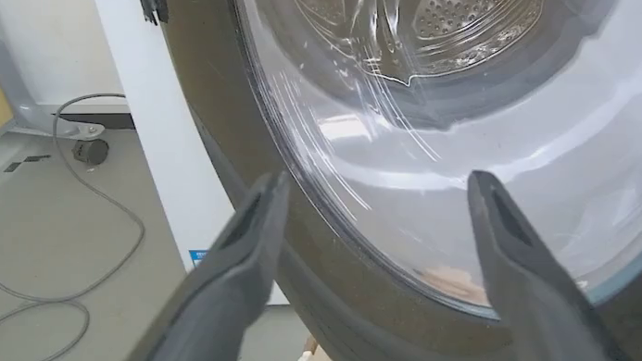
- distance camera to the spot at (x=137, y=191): 95.1 cm
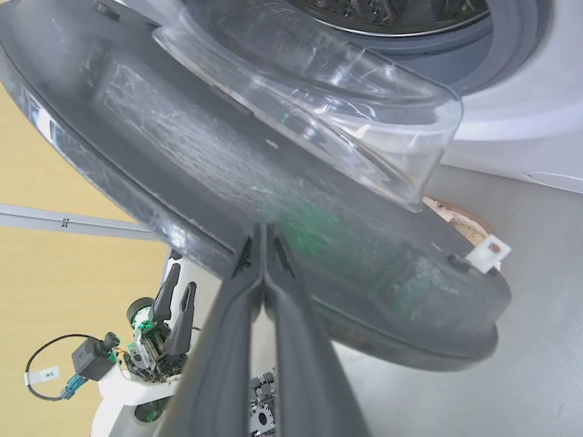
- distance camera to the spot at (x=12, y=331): 85.1 cm
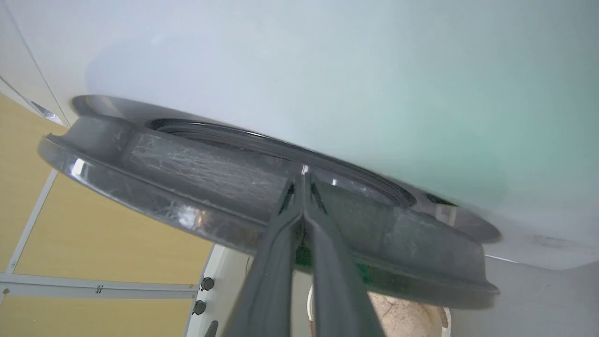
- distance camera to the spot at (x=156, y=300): 94.7 cm
